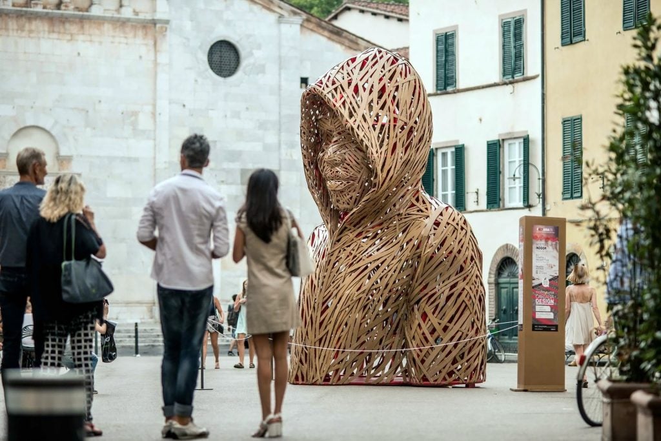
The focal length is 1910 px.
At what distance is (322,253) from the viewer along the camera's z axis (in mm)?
19162

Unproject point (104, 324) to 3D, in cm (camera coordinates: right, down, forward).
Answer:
(-238, 109, 2009)

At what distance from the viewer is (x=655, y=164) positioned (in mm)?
10731

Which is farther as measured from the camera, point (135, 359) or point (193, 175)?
point (135, 359)

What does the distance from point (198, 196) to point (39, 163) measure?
154cm

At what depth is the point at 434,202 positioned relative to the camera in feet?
62.8

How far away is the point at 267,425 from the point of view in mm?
11809

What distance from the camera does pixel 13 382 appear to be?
8.25 metres

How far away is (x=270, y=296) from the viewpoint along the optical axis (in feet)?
39.2

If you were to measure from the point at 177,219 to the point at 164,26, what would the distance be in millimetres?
37695

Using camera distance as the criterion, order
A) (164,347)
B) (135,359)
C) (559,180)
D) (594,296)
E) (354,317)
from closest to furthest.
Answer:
(164,347)
(354,317)
(594,296)
(135,359)
(559,180)

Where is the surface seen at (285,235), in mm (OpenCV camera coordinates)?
(-284, 98, 12097)

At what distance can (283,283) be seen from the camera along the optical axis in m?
12.0

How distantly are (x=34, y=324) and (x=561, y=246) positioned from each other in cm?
891

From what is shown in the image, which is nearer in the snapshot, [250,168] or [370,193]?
[370,193]

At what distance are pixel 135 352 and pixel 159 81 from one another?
35.3 feet

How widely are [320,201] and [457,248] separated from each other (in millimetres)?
1727

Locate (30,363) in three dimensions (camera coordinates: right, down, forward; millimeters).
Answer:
(-3144, 1493, 20013)

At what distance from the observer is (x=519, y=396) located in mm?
17979

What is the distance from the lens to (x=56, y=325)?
12.0 metres

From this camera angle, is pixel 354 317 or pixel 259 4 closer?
pixel 354 317

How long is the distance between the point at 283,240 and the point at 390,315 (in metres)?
6.81

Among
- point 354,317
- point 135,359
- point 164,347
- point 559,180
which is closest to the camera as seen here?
point 164,347
